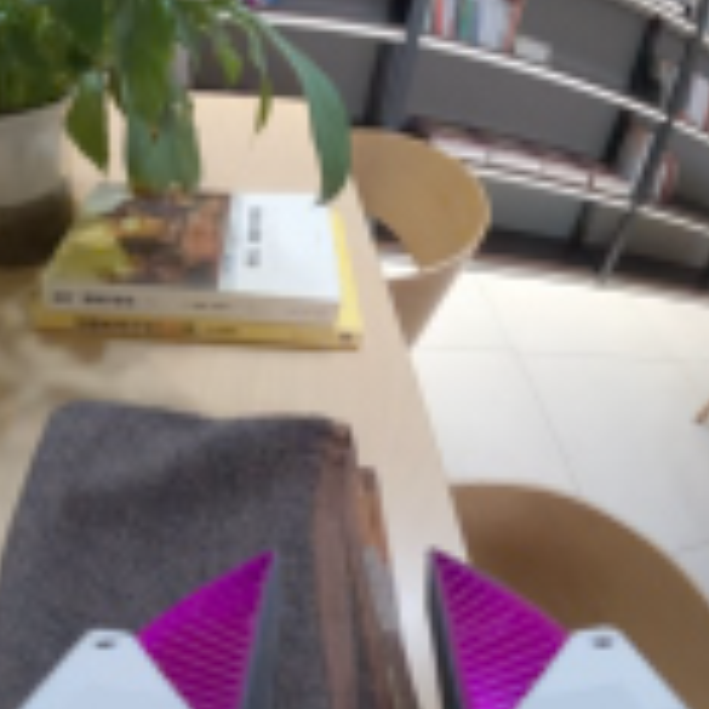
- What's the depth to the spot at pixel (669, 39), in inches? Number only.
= 64
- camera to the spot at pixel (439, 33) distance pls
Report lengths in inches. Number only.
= 59
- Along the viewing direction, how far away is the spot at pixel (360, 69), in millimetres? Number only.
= 1699
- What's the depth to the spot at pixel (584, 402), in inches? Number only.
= 61
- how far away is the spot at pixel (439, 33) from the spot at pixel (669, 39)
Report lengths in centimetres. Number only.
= 109
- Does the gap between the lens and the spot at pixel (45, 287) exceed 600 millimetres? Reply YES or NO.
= NO
